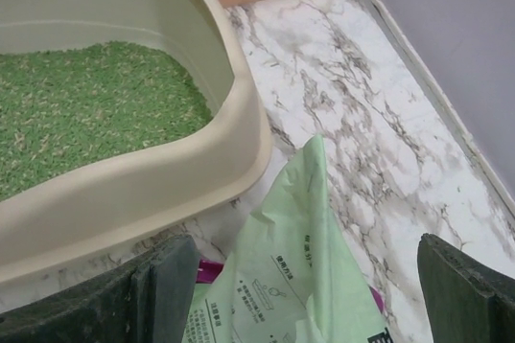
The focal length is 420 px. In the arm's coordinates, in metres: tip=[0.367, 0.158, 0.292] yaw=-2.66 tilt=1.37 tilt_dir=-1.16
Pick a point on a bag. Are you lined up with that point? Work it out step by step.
Bag: at (269, 316)
Where the gripper would land, going straight down: (238, 325)
Error right in the picture ≈ 0.020 m
Error up in the picture ≈ 0.005 m
Picture right, in the arm's axes = (cos(yaw), sin(yaw)) = (cos(-2.66), sin(-2.66)) = (-0.886, -0.463)
Picture up, in the arm's axes = (-sin(yaw), cos(yaw)) = (0.463, -0.886)
Move = error right · picture right + error up · picture up = 0.020 · (-0.886, -0.463) + 0.005 · (0.463, -0.886) = (-0.015, -0.014) m
Target = tip + move = (0.367, 0.158) + (-0.015, -0.014) = (0.352, 0.144) m
Distance to move = √((-0.015)² + (-0.014)²) = 0.021 m
Lined up (within 0.02 m)? 0.021 ≥ 0.02, so no
